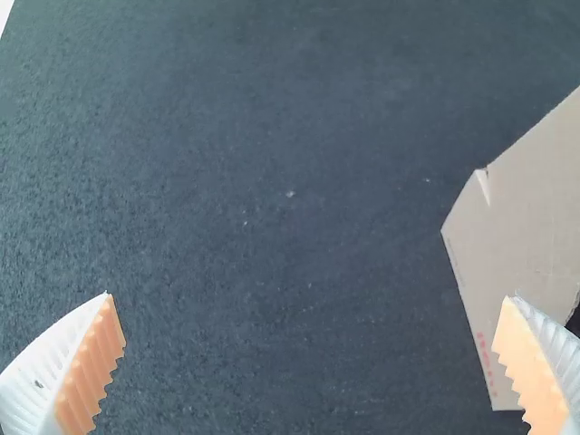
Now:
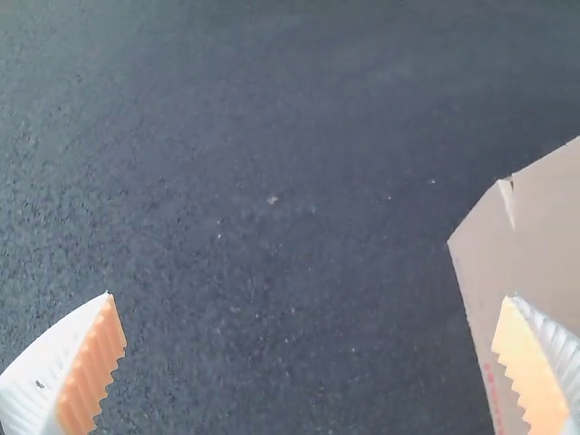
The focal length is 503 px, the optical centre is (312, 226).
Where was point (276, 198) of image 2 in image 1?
[294, 193]
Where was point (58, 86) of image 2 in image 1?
[96, 93]
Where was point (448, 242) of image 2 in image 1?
[441, 230]
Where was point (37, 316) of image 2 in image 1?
[75, 293]
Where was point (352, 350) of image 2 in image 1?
[363, 320]
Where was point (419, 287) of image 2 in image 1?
[418, 266]
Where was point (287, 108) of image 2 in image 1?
[304, 116]
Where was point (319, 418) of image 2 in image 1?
[333, 378]
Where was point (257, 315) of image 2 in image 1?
[279, 289]
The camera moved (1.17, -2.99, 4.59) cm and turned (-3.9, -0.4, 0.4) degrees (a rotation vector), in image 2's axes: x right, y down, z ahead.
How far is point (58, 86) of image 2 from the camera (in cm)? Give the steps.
Match in image 1: (96, 93)
Lens distortion: too large to triangulate
Depth ≈ 31.5 cm
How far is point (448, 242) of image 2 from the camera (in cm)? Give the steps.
Match in image 1: (441, 230)
Lens distortion: small
With the camera's turn undone = (441, 230) rotated by (3.9, 0.4, -0.4) degrees = (445, 195)
Disparity in y = 195 - 242 = -47 px
Pixels from centre = 195 - 226 = -31 px
Depth = (focal length · move down - pixels from centre · move ahead) / disparity = (503 · (-2.99) - (-31) · 4.59) / (-47) = (-1503.97 - (-142.29)) / (-47) = -1361.68 / (-47) = 29.0 cm
